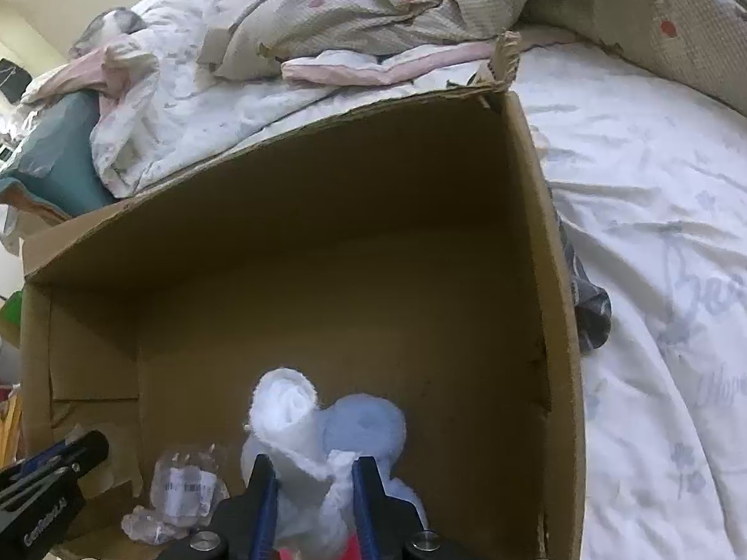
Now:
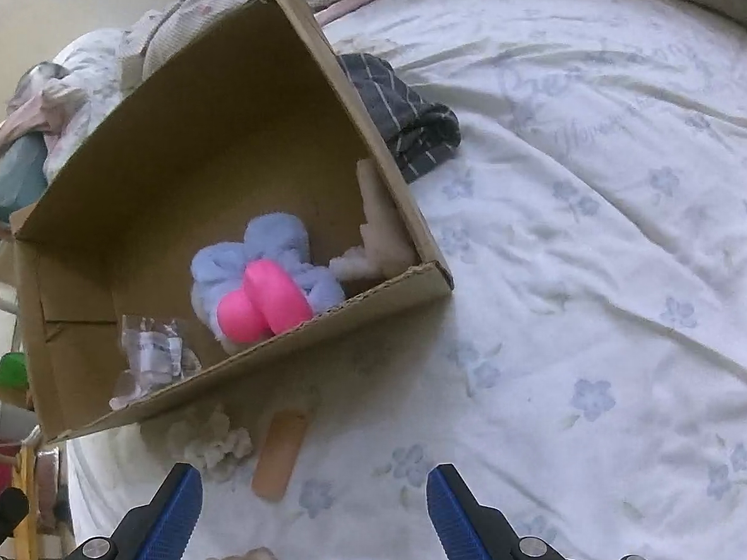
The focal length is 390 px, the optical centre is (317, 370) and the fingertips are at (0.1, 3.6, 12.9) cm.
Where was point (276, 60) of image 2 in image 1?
[447, 160]
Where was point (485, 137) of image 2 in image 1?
[631, 346]
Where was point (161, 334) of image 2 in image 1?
[195, 469]
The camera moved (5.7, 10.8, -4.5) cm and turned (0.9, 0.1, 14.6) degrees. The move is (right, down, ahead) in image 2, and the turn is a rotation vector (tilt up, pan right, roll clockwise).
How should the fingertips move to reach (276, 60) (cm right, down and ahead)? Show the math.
Match in image 1: (447, 160)
Lens distortion: too large to triangulate
Estimated depth ~ 18.8 cm
Right of the camera ~ -2.6 cm
Down from the camera ~ -19.7 cm
From the fingertips = (right, down, depth) - fingertips = (-2.6, -19.7, 18.8) - (0.1, 3.6, 12.9) = (-2.7, -23.3, 5.9) cm
Between the fingers? no
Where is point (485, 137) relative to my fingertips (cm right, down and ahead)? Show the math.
Match in image 1: (631, 346)
Lens distortion: too large to triangulate
Estimated depth ~ 22.3 cm
Right of the camera ~ 12.1 cm
Down from the camera ~ -16.7 cm
From the fingertips = (right, down, depth) - fingertips = (12.1, -16.7, 22.3) - (0.1, 3.6, 12.9) = (12.0, -20.3, 9.4) cm
Between the fingers? no
